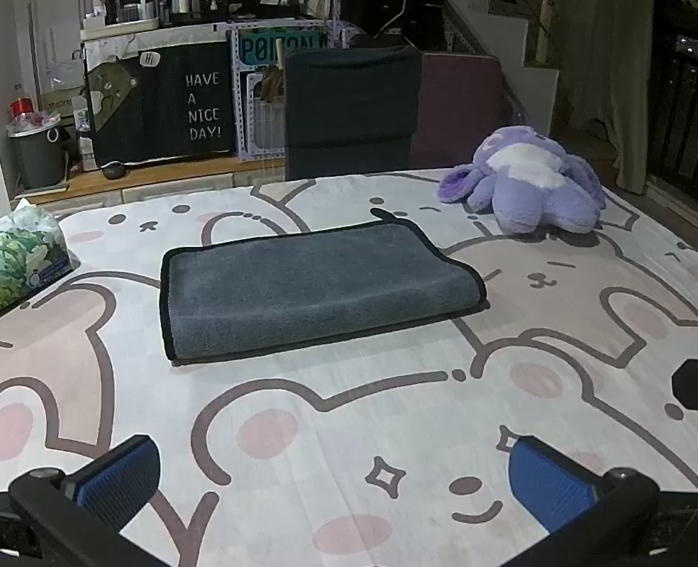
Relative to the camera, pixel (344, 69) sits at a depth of 1.3m.
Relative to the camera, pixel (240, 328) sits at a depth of 0.4m.
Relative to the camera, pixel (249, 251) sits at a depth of 0.6m.
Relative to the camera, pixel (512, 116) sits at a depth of 2.5m.
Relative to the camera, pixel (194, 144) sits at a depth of 2.2m.
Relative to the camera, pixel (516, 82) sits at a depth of 2.4m.
